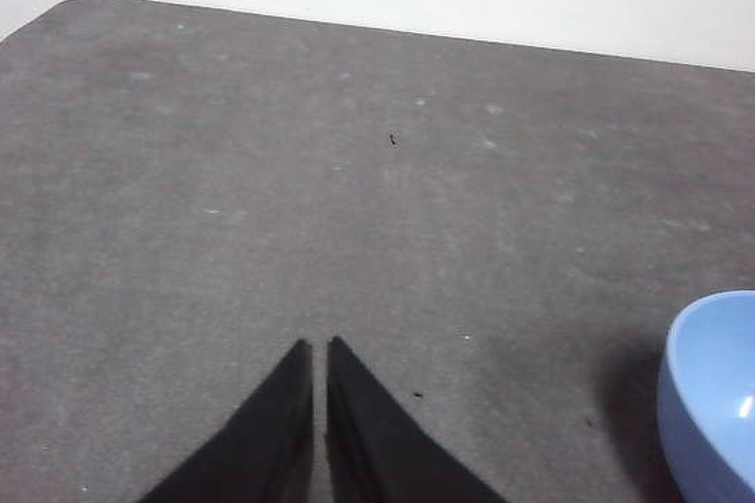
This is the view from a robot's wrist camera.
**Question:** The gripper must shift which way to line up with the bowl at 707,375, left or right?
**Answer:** right

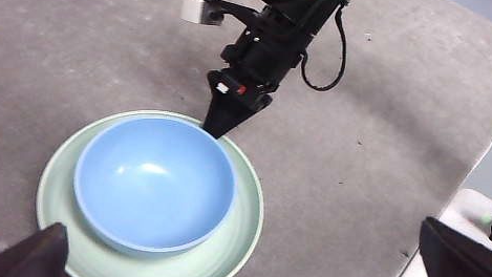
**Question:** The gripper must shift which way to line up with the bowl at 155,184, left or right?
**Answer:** left

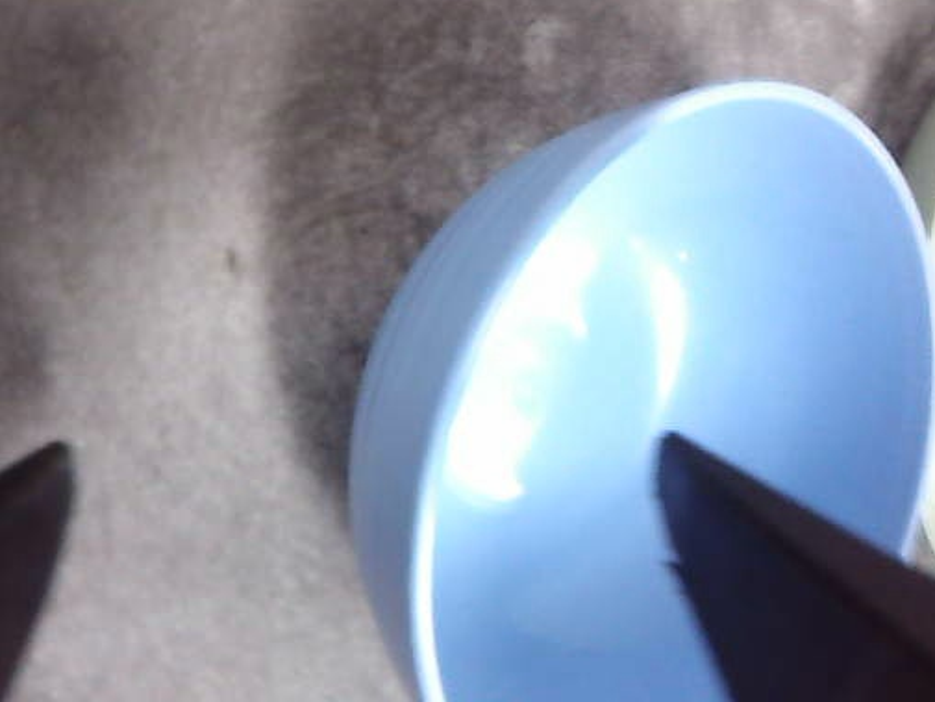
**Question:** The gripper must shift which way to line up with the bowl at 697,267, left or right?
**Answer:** right

